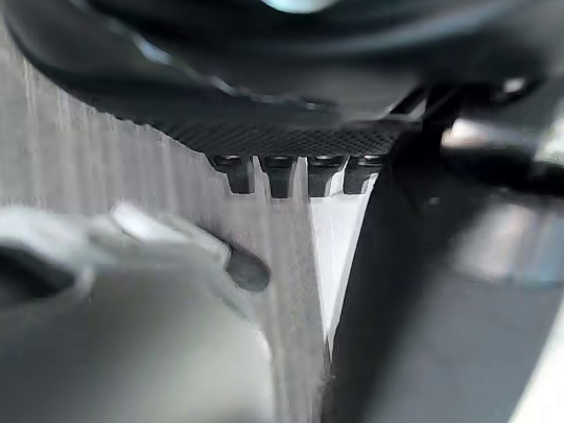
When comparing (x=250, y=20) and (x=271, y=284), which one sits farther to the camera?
(x=271, y=284)

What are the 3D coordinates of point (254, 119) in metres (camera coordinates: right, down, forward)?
(-0.005, -0.018, 0.064)

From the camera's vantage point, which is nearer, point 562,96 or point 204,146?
point 562,96

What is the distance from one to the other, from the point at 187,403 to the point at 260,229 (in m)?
0.529

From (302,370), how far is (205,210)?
0.379 metres

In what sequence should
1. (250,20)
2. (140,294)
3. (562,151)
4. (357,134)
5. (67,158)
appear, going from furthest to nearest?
(67,158), (562,151), (140,294), (357,134), (250,20)

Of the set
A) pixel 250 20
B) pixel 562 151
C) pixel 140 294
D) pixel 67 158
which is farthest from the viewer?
pixel 67 158

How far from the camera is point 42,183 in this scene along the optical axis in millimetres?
516

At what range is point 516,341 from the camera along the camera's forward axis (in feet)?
0.148

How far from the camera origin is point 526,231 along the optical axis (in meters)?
0.041

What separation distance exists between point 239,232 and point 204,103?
21.61 inches

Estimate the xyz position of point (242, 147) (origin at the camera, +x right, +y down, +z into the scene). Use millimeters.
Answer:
(-10, -16, 80)

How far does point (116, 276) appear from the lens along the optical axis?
0.101 metres

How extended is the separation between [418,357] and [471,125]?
40 millimetres

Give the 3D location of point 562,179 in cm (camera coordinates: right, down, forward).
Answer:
(4.2, -0.5, 4.5)

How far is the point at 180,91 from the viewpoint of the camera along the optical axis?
2.18 inches

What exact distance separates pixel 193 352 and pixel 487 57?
0.117m

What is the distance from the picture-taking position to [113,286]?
3.76 inches

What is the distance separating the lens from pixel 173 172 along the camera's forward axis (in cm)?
57.4

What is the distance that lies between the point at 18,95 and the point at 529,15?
0.674 meters

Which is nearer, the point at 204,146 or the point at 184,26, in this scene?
the point at 184,26

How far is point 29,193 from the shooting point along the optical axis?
0.510 meters

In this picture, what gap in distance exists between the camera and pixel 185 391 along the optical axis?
89 millimetres
